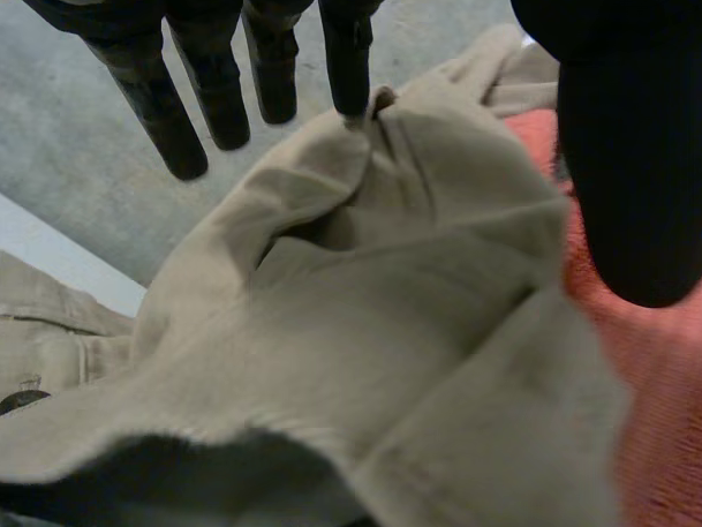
> how far away is the point at (x=285, y=129) from the camera in this shot
48.0 cm.
> Range to the point at (x=306, y=104)?
48.3 cm.
> Can you tell how far the point at (x=138, y=209) is from the camera?
46.1 cm.
> Distance between the point at (x=306, y=104) and the point at (x=315, y=53) please
5.3 cm.
> Looking at this photo, what's the depth of the point at (x=95, y=145)?
44.4 cm.
